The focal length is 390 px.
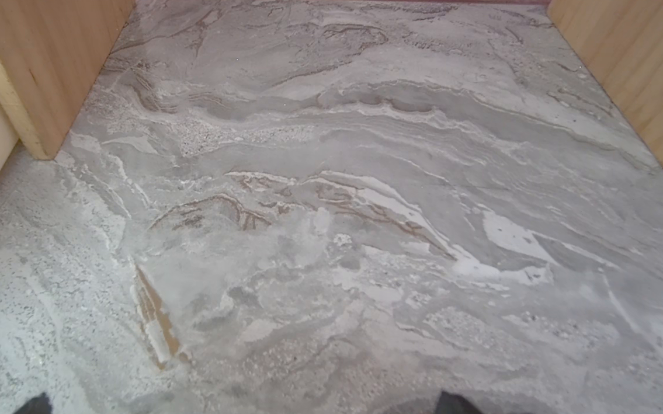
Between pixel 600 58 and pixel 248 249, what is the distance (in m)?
0.294

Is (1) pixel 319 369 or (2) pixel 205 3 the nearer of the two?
(1) pixel 319 369

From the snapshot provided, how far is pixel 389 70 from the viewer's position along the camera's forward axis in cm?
31.6

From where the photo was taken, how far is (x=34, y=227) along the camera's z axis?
0.609 feet

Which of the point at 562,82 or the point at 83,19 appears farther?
the point at 562,82

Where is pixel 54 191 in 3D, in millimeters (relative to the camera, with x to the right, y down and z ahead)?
(-163, -8, 201)

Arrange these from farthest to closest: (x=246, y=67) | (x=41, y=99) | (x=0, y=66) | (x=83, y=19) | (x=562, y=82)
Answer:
1. (x=562, y=82)
2. (x=246, y=67)
3. (x=83, y=19)
4. (x=41, y=99)
5. (x=0, y=66)

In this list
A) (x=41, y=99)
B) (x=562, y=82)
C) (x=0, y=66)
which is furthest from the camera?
(x=562, y=82)

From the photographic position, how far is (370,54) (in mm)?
329

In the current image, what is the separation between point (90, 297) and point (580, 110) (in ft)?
1.083

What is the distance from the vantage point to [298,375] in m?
0.170

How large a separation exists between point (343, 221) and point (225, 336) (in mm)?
87

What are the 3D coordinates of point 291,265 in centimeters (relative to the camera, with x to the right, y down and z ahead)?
(-2.2, 2.8, 20.1)

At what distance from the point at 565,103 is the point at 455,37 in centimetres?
9.5

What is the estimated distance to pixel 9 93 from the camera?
175 millimetres

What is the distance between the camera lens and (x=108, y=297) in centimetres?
17.2

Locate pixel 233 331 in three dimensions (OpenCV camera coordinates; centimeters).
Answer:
(-4.6, 5.3, 17.5)

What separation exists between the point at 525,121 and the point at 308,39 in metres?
0.168

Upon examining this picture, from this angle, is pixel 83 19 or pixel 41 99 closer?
pixel 41 99

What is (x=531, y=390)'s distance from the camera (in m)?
0.187

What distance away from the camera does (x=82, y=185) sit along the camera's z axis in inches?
8.17

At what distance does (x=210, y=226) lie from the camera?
0.676 feet

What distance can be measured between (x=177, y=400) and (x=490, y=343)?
0.138m
